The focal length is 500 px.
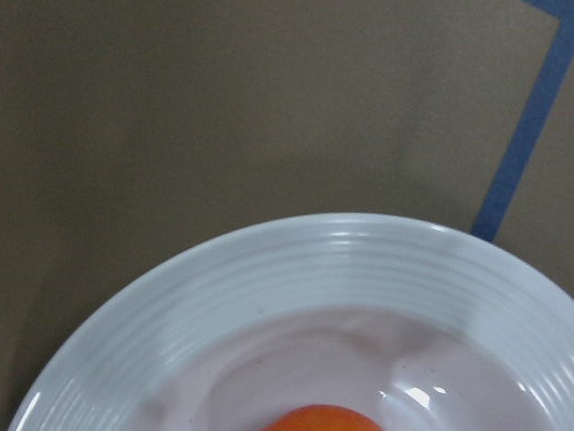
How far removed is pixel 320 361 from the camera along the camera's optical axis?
0.546 feet

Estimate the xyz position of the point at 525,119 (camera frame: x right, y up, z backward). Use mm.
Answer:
(90, 36, -191)

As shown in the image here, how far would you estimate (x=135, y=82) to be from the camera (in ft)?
0.580

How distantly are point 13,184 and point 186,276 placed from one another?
3.10 inches

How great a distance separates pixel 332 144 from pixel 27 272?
0.117 m

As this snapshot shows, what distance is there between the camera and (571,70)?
19.3cm

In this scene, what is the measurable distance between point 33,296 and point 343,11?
15.0cm

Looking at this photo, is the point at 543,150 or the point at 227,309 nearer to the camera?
the point at 227,309

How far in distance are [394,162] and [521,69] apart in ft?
0.196

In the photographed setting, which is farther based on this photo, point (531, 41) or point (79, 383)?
point (531, 41)

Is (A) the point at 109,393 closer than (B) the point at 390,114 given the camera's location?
Yes

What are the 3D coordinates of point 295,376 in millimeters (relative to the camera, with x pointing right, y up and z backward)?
(3, -54, -167)

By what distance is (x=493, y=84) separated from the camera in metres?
0.190

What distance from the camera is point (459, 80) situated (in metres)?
0.188

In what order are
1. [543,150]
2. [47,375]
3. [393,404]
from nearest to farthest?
1. [47,375]
2. [393,404]
3. [543,150]

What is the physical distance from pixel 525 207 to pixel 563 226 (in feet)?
0.058

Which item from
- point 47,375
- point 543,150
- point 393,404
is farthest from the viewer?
point 543,150

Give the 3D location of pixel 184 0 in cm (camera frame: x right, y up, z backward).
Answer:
(-3.6, 7.5, -17.8)

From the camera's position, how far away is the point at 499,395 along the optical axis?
0.542ft

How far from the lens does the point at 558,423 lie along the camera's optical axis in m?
0.161

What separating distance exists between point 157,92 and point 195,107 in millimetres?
14

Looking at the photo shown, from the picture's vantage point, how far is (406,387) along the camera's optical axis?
6.75 inches

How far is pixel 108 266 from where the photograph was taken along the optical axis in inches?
6.96
